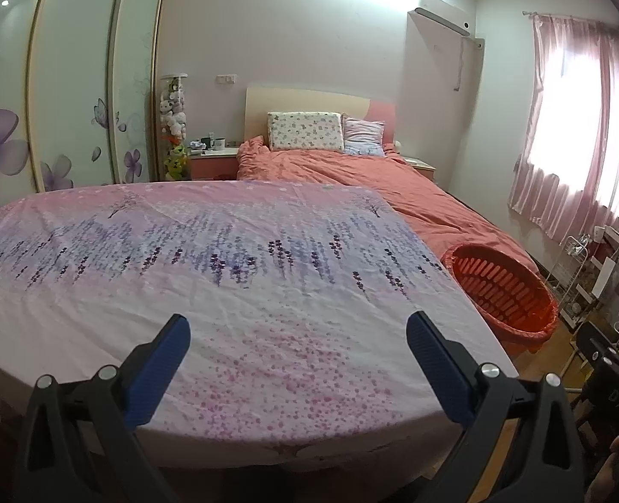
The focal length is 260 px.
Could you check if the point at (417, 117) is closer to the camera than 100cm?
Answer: no
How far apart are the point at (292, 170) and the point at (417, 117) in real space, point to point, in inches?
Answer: About 70in apart.
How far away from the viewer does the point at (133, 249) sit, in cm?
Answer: 33cm, roughly.
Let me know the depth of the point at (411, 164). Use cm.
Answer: 234cm.
